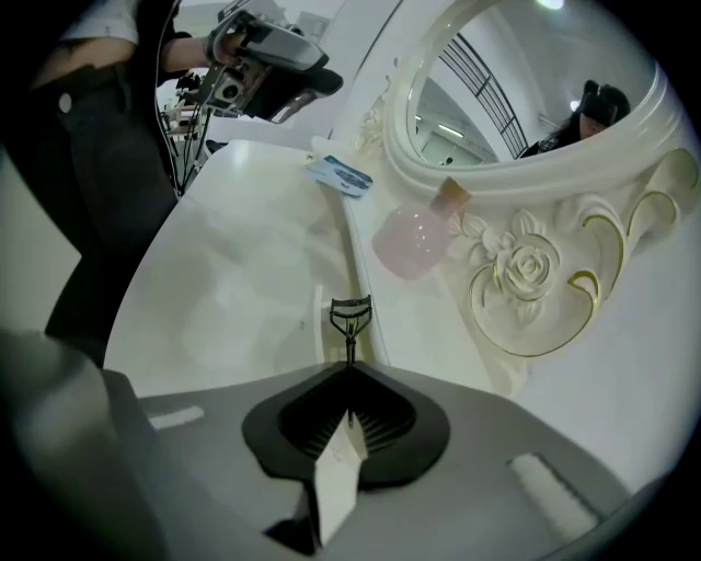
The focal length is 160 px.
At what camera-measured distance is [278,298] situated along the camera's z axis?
202mm

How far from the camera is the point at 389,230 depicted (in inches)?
6.89

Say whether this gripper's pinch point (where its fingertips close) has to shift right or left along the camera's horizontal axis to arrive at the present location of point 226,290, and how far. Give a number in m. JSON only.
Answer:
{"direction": "left", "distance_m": 0.149}

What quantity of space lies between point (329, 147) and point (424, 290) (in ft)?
1.562

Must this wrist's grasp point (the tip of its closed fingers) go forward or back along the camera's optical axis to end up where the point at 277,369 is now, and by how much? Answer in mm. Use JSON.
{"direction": "forward", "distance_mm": 47}

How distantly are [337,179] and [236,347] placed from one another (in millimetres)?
285

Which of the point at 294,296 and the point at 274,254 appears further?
the point at 274,254

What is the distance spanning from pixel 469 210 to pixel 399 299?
5.81 inches

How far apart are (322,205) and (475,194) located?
30.8 cm

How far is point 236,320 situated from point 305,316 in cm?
8.3

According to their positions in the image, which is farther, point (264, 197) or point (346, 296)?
point (264, 197)

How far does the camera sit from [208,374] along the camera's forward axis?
12.2 centimetres

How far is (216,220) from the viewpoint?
0.225 metres

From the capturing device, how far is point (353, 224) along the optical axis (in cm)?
20.9

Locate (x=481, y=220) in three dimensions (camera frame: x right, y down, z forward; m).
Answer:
(0.157, -0.072, 0.164)

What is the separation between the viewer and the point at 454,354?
147 millimetres

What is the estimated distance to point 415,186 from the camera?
0.241m

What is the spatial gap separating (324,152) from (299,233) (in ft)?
0.835

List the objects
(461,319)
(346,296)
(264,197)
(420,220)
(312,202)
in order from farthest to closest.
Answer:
(312,202) > (264,197) > (346,296) > (461,319) > (420,220)

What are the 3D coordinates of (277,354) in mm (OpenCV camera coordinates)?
(-80, 81, 163)

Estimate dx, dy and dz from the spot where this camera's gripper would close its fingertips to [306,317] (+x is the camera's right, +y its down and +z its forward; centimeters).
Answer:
(-5.0, -0.6, 9.5)

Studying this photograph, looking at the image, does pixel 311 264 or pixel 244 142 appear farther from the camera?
pixel 244 142

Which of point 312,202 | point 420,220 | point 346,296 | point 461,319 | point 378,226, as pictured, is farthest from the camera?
point 312,202

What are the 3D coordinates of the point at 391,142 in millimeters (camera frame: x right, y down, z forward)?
(85, -289, 286)

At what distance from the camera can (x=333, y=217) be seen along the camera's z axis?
0.352m

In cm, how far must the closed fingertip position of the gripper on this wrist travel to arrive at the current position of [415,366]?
6.7

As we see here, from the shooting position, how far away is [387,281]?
0.168 meters
